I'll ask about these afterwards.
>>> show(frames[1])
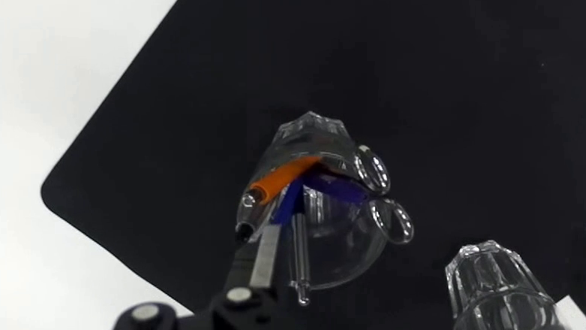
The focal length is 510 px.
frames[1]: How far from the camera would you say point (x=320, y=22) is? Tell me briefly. Somewhere near 33.8 cm.
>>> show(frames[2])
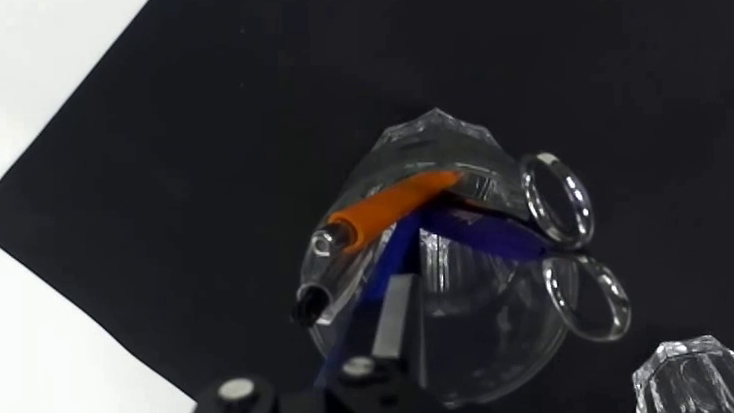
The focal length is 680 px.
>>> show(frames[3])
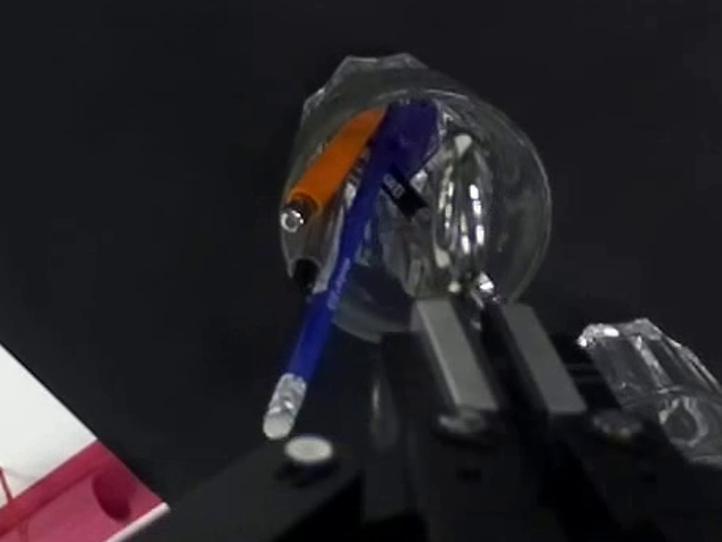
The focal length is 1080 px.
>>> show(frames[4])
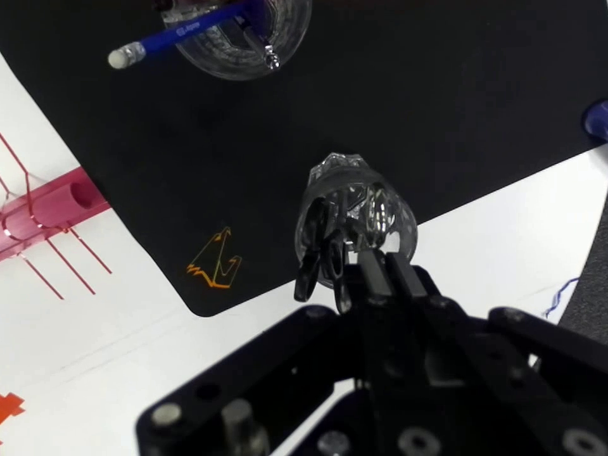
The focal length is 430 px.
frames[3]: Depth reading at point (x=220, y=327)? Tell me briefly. 45.9 cm from the camera.
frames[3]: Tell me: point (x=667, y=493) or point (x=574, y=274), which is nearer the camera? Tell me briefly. point (x=667, y=493)
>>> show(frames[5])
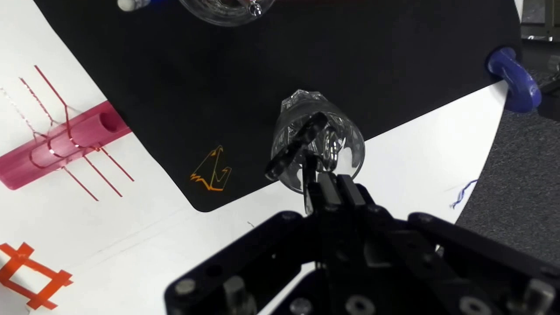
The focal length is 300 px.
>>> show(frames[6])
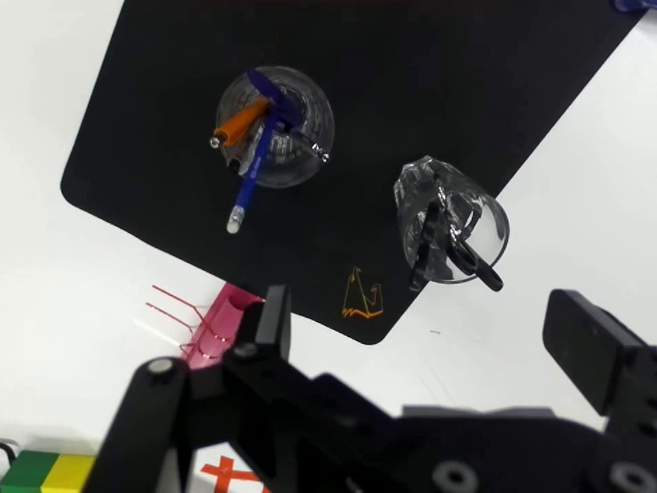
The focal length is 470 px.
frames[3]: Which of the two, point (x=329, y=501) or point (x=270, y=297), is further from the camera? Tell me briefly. Point (x=270, y=297).
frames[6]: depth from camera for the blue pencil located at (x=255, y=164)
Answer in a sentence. The depth is 31.6 cm.
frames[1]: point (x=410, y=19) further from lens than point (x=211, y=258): no
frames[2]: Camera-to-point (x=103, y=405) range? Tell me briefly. Maybe 38.3 cm.
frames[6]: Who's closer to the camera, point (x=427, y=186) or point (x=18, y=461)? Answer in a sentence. Point (x=427, y=186) is in front.
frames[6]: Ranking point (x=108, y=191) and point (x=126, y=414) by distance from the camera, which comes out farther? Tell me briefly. Looks like point (x=108, y=191).
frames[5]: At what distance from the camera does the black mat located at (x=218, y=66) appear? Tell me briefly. 33.1 cm or so.
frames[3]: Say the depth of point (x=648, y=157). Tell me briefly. Close to 43.2 cm.
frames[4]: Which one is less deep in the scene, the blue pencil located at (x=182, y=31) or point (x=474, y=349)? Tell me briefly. point (x=474, y=349)
